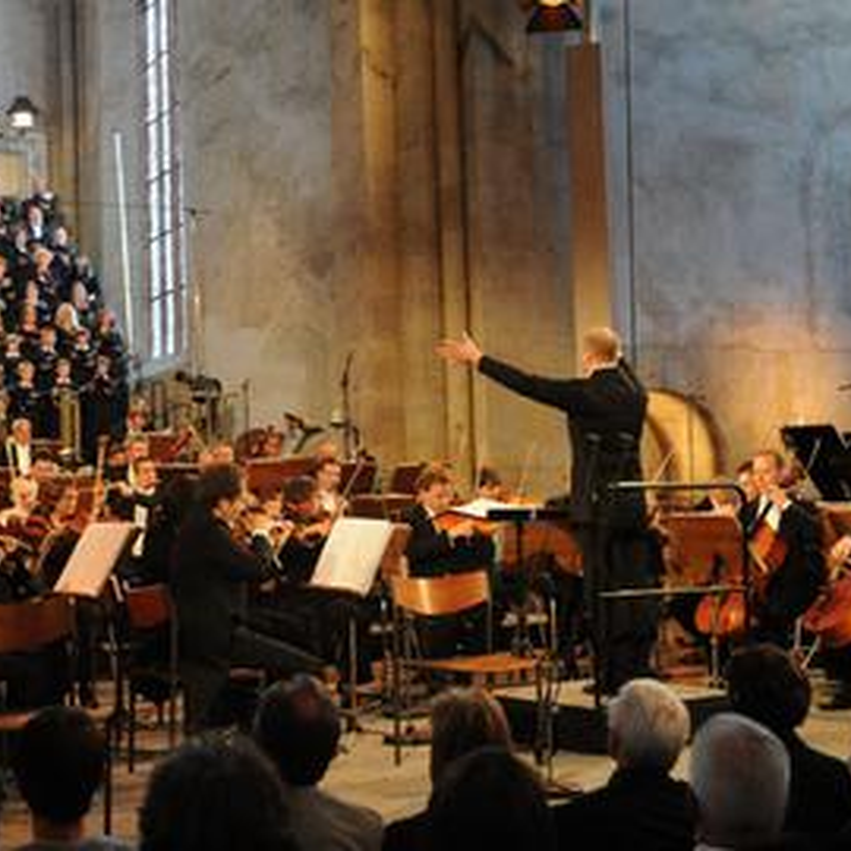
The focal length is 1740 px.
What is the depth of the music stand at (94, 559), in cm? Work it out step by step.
Endpoints: (115, 521), (73, 596)
Real span ≈ 35.1 cm
Apparent span = √((115 - 73)² + (596 - 521)²) = 86 px
Distance = focal length × real span / apparent span = 1740 × 35.1 / 86 = 710.2 cm
